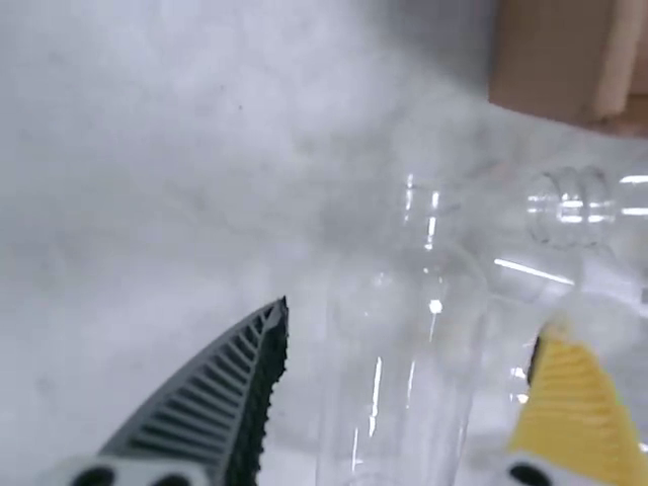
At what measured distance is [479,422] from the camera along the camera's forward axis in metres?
0.161

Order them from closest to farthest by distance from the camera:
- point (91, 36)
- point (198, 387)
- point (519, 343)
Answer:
1. point (198, 387)
2. point (91, 36)
3. point (519, 343)

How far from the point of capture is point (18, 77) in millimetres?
117

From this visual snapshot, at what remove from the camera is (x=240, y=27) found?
115 mm

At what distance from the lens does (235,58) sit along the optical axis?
117 millimetres

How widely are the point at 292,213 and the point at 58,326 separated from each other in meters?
0.082

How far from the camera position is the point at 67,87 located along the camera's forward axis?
0.119 metres

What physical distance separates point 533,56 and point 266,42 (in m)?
0.063

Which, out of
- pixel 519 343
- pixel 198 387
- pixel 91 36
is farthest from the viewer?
pixel 519 343

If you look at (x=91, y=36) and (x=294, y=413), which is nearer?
(x=91, y=36)

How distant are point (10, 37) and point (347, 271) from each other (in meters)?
0.108

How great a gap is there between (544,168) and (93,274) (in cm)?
13.5

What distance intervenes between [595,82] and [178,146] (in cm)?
9.8

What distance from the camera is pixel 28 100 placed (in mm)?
120

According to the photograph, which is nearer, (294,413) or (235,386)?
(235,386)

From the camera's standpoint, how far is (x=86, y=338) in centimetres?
14.5

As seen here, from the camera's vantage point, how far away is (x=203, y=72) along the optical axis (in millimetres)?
118

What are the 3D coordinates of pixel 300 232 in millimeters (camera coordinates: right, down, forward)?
(-7, -3, 134)

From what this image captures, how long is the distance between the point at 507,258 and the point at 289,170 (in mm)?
71

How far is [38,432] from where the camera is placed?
0.159 metres

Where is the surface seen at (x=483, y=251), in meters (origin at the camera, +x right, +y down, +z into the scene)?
(0.048, 0.002, 0.138)

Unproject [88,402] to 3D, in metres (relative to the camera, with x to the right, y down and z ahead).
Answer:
(-0.080, 0.053, 0.154)
